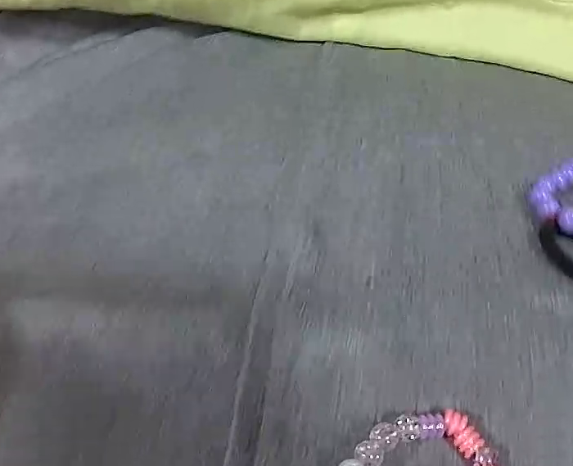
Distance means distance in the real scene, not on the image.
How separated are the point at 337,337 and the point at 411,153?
99 mm

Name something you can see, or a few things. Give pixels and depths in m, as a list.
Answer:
- grey bed cover (177,264): 0.176 m

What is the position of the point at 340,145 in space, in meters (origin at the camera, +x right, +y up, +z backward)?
(0.023, 0.039, -0.219)

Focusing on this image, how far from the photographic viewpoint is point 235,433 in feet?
0.43

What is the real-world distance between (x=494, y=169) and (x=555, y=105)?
0.09 m

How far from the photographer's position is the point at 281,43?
0.30 metres

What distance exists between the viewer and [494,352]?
0.464 ft

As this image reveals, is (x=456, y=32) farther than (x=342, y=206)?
Yes

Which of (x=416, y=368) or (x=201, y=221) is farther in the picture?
(x=201, y=221)

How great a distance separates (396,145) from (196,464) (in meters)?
0.16

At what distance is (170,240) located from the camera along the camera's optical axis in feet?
0.60

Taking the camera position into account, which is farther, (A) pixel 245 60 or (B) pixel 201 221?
(A) pixel 245 60

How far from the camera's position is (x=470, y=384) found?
135 mm

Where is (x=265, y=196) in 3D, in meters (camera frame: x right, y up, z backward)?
(-0.008, 0.015, -0.198)

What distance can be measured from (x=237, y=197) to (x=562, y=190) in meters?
0.13

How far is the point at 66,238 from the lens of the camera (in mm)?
191

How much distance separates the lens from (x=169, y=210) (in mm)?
196

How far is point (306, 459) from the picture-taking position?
123 mm
